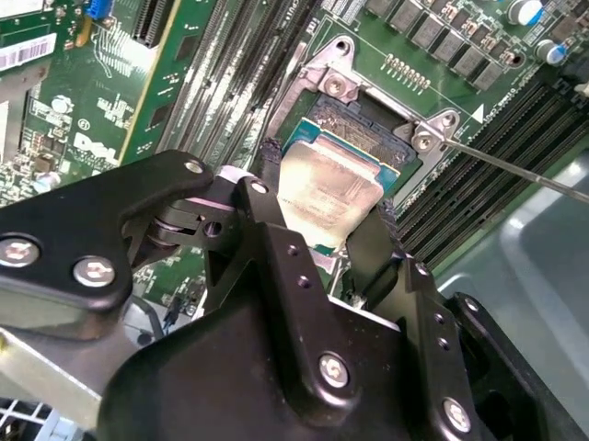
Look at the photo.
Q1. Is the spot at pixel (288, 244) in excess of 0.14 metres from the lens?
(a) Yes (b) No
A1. b

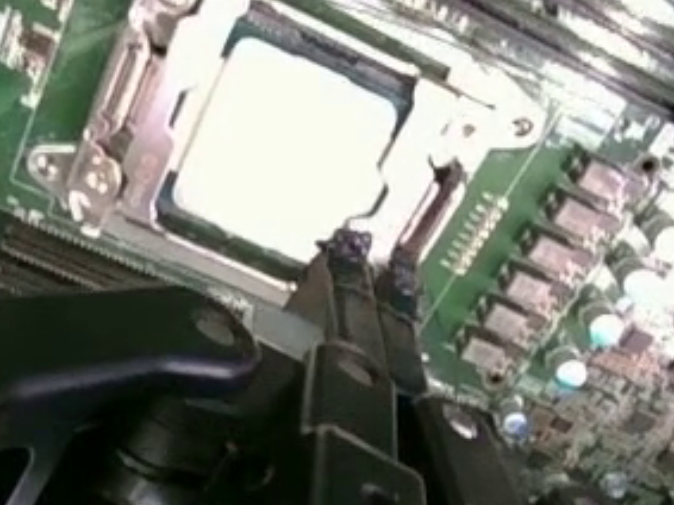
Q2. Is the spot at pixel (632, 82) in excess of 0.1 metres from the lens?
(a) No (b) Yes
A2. b

